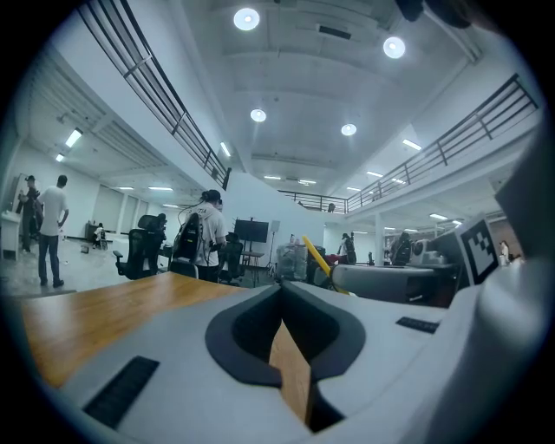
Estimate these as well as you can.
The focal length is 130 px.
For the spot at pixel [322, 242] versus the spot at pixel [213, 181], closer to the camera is the spot at pixel [213, 181].
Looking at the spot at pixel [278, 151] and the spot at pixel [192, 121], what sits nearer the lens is the spot at pixel [192, 121].
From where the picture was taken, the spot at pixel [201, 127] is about 2.78 meters away.
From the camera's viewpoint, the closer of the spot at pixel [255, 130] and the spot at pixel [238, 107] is the spot at pixel [238, 107].
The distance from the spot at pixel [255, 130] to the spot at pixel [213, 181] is 2.81 meters.
